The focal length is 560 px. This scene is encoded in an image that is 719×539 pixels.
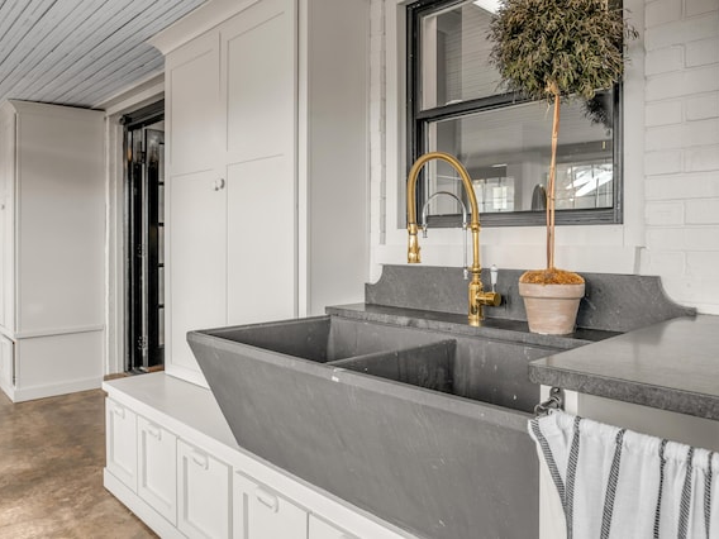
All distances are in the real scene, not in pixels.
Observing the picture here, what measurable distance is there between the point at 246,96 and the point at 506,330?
5.30 ft

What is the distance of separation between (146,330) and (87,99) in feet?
6.53

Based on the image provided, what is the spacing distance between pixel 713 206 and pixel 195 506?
6.65 ft

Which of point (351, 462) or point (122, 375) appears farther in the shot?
point (122, 375)

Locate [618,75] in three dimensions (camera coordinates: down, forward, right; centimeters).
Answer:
(-55, 158, 74)

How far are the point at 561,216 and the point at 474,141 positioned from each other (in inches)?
21.2

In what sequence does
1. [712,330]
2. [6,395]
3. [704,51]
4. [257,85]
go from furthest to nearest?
[6,395]
[257,85]
[704,51]
[712,330]

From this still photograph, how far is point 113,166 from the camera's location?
4.99m

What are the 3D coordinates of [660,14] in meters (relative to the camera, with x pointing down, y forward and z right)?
(-0.74, 1.61, 0.88)

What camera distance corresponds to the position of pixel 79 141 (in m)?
4.91

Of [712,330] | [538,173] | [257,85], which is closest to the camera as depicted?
[712,330]

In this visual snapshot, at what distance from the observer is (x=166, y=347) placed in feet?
10.6

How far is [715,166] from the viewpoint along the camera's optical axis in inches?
59.4

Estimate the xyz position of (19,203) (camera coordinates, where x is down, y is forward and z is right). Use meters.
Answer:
(-0.53, 4.60, -2.72)

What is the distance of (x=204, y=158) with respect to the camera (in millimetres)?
2870

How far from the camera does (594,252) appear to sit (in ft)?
5.80

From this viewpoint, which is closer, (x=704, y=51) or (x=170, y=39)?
(x=704, y=51)

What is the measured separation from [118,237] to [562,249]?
13.7 ft

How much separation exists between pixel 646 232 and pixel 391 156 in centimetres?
113

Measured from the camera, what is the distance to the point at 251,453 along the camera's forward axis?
1.87 meters

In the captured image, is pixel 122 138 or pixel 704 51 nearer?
pixel 704 51

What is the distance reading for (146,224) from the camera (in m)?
5.02

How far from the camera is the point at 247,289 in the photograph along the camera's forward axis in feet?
8.47
